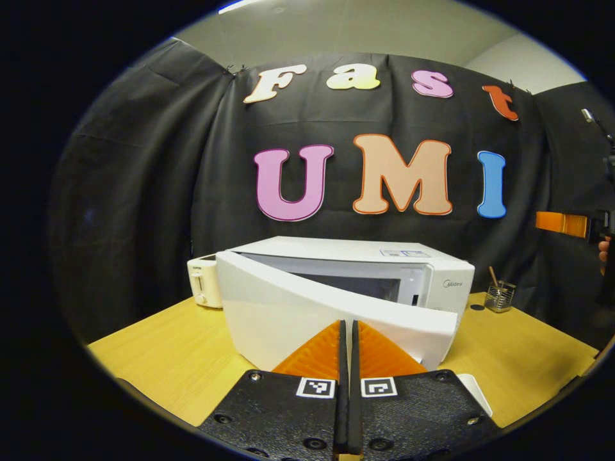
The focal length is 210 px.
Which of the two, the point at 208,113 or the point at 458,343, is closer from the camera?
the point at 458,343

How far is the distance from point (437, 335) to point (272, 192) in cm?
72.3

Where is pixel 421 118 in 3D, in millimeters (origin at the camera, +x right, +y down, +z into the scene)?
(392, -479, 562)

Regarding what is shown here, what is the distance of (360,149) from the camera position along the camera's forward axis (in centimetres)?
62.9

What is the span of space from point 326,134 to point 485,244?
2.476 ft

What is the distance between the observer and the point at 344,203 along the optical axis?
65.7cm

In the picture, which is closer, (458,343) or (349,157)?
(458,343)

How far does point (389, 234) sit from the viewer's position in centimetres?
62.0

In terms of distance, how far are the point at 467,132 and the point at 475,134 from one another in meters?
0.033

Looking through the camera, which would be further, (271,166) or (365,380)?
(271,166)

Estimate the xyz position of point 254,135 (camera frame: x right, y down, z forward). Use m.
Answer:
(-0.242, -0.450, 0.767)

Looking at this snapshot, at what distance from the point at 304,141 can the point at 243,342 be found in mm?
715

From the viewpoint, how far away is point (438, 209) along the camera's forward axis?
1.860 feet

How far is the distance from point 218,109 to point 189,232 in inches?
27.72

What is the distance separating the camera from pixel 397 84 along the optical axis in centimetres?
59.1

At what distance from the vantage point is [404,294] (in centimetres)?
26.5

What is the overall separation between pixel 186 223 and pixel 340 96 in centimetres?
86.0

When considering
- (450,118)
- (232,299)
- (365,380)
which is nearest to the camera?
(365,380)

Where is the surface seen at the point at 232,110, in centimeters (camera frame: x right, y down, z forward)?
(-40.9, -66.8, 81.4)

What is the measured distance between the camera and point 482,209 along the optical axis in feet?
1.719

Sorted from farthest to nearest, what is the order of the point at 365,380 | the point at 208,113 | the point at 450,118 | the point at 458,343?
the point at 208,113
the point at 450,118
the point at 458,343
the point at 365,380

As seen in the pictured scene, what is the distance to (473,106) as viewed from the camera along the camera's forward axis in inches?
18.26

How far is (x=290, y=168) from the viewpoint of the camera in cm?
71.7
